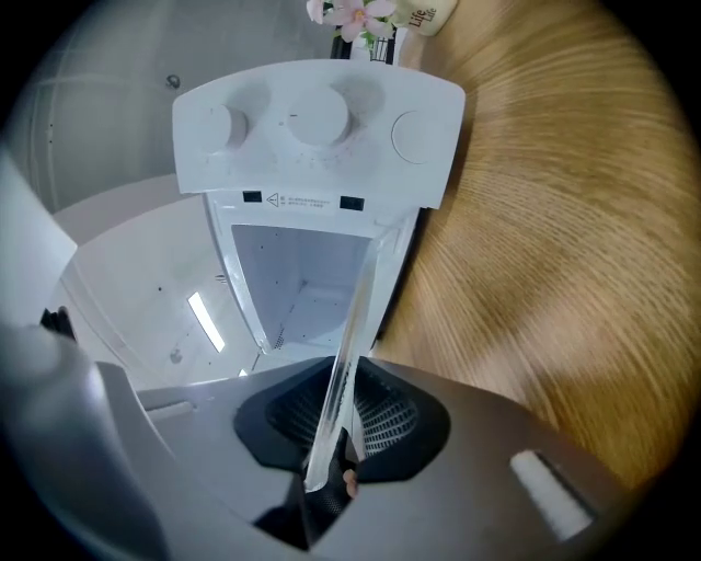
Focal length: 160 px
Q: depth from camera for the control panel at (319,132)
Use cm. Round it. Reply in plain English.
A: The z-distance from the camera to the control panel at (319,132) is 8 centimeters.
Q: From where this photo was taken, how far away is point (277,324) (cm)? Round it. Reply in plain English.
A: The estimated depth of point (277,324) from the camera is 35 centimeters.
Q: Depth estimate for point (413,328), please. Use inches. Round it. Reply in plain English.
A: The distance between the lens and point (413,328) is 7 inches.
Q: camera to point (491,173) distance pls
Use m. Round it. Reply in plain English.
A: Looking through the camera, point (491,173) is about 0.07 meters away.
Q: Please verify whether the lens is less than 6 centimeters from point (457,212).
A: no
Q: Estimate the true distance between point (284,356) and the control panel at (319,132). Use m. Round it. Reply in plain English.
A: Measured point to point, point (284,356) and the control panel at (319,132) are 0.38 meters apart.
